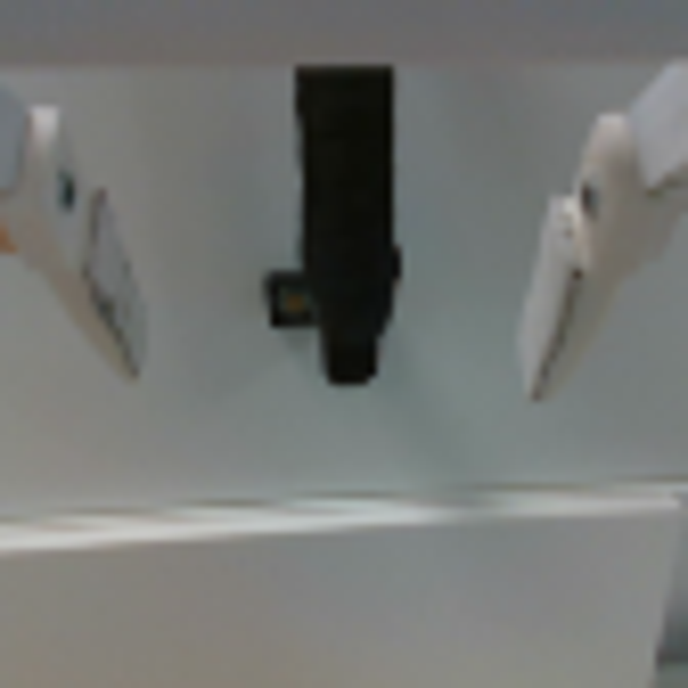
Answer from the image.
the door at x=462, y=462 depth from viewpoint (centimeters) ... 37.9
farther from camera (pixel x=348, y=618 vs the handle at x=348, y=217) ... pixel x=348, y=618
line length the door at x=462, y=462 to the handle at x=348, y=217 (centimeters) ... 16.3
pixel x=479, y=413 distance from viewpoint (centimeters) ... 36.9
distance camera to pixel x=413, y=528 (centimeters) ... 37.6
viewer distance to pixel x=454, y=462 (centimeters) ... 37.9
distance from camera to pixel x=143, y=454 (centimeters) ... 36.5
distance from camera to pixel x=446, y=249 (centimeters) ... 33.5
